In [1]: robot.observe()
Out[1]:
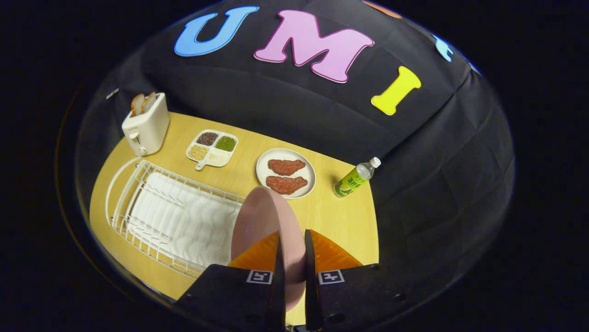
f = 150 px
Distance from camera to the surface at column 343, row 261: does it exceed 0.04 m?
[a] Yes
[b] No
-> a
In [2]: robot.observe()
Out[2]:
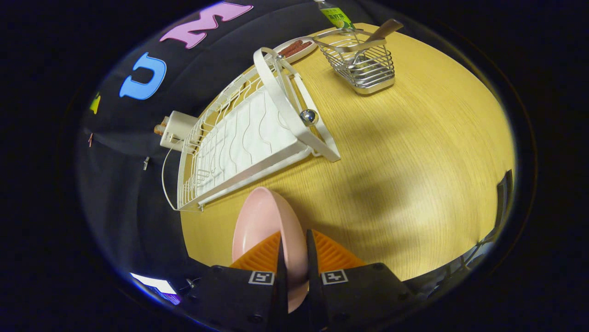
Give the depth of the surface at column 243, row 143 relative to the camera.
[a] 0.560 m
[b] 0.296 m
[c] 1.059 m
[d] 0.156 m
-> b
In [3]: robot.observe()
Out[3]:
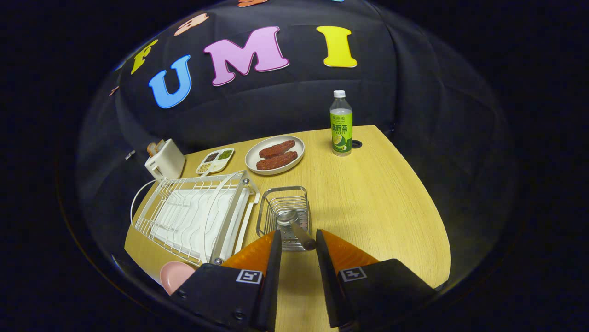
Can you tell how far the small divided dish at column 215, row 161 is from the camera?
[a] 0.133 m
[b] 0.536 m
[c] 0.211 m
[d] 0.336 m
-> b
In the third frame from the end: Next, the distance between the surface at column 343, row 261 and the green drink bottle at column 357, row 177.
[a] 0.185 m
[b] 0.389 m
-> b
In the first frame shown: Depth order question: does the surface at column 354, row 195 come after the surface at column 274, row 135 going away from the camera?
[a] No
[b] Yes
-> a
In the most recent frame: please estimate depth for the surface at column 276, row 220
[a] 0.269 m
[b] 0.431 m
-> a
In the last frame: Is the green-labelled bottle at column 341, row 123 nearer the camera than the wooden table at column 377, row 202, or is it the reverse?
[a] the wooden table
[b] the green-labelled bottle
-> a
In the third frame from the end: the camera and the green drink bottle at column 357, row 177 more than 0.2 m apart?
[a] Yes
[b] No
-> a
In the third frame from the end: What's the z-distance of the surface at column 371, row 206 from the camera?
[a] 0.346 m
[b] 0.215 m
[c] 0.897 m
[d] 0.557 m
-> d
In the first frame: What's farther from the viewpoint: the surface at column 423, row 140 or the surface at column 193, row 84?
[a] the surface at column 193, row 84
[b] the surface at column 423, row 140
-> b
